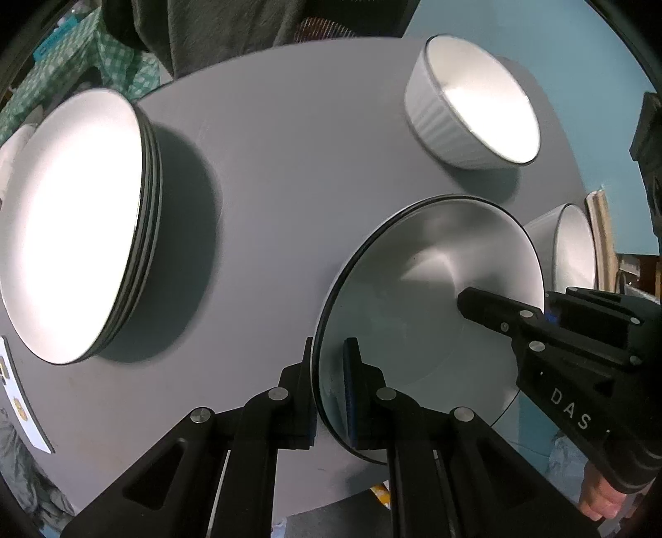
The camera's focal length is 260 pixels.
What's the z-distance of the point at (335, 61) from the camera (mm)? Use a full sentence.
The camera's distance to the point at (335, 61) comes out to 135mm.

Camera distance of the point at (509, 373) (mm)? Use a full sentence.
The camera depth at the point at (509, 373) is 110mm.

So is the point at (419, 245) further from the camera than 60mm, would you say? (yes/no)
yes

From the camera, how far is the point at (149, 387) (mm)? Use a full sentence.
The camera sees the point at (149, 387) at a depth of 128mm.

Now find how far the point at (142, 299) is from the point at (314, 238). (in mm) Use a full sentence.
Measured point to point, the point at (314, 238) and the point at (142, 299) are 113mm apart.

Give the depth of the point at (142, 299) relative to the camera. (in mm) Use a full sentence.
The range from the camera to the point at (142, 299) is 125mm.

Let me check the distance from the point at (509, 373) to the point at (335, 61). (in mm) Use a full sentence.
distance from the point at (509, 373) to the point at (335, 61) is roughly 232mm

